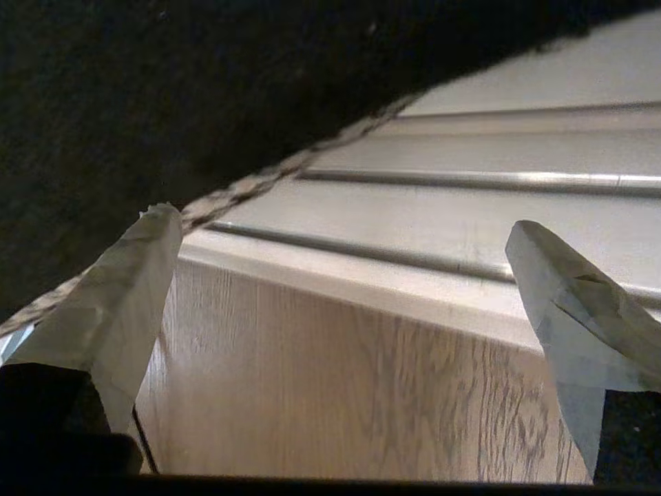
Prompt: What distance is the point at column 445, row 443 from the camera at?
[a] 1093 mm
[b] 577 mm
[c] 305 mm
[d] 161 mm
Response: c

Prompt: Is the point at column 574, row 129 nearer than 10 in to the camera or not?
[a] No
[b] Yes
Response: b

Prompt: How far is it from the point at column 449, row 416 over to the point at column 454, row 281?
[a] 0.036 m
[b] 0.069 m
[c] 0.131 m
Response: c

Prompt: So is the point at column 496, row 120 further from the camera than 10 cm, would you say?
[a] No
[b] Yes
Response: b

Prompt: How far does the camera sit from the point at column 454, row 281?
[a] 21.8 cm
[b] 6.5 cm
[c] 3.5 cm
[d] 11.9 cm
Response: a

